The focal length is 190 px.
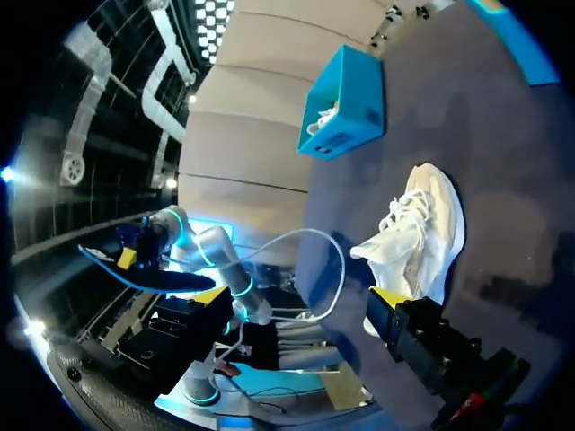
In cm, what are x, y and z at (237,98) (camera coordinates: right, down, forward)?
(-63.7, -125.1, 155.7)

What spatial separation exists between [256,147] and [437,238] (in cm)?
182.1

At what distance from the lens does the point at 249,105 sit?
1585mm

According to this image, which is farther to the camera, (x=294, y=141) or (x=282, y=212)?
(x=282, y=212)

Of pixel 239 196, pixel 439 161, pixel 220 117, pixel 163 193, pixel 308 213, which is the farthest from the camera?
pixel 163 193

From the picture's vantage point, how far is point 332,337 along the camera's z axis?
1.739 feet

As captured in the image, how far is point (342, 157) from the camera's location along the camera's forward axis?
2.135ft

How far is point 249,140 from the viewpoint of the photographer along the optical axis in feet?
5.595

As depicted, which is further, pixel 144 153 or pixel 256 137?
pixel 144 153

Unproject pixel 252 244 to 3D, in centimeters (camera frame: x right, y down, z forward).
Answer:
(-55.6, 27.3, 212.5)

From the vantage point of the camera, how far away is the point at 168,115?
4015 millimetres

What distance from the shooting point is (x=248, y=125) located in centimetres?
164.2

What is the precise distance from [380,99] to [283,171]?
1550 millimetres

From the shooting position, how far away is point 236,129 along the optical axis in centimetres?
163.5

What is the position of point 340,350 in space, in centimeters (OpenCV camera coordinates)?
(12.4, 39.3, 46.7)

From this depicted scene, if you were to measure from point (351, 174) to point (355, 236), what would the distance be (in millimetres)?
200

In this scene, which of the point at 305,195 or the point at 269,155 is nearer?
the point at 269,155

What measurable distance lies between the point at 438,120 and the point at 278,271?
2245mm

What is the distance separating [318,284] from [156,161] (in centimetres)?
632.2

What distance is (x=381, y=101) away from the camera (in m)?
0.415

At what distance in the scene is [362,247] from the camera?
0.220 metres

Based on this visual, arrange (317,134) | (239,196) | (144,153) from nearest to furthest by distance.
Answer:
1. (317,134)
2. (239,196)
3. (144,153)

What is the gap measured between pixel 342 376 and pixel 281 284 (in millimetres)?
1355
